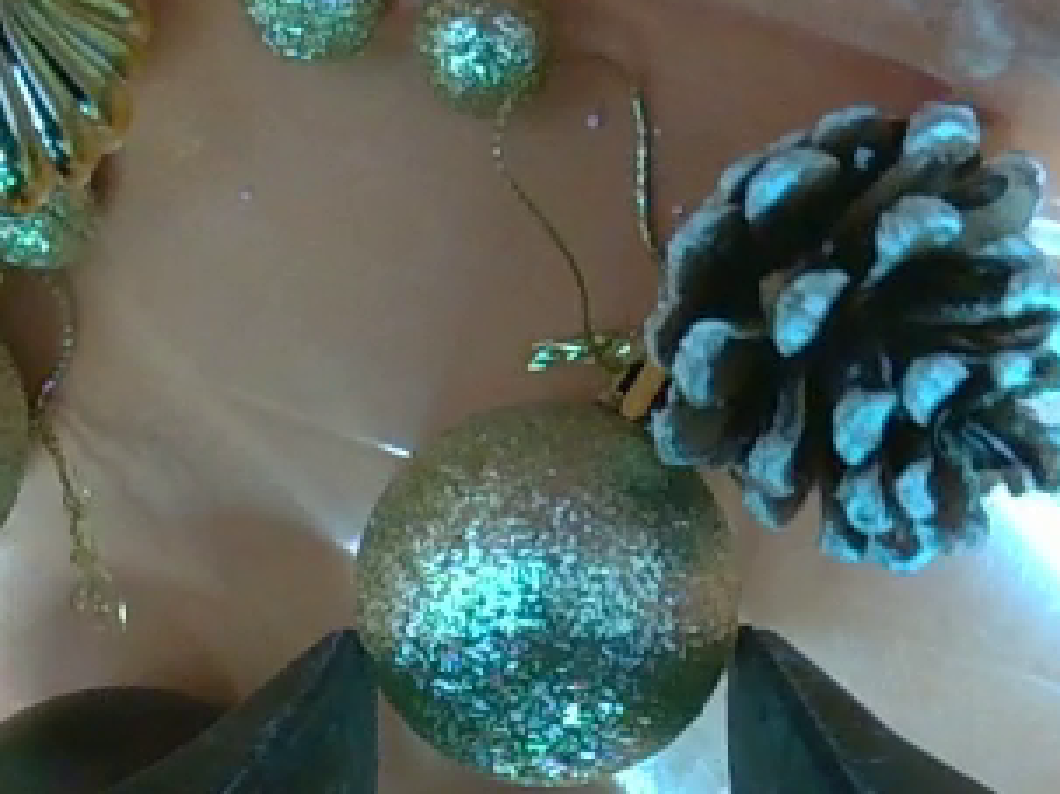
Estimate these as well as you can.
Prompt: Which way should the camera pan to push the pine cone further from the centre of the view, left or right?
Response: left

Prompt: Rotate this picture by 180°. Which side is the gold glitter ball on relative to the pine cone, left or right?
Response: right

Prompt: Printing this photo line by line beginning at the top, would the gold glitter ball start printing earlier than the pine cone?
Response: no

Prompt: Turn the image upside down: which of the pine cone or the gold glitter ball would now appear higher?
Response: the gold glitter ball

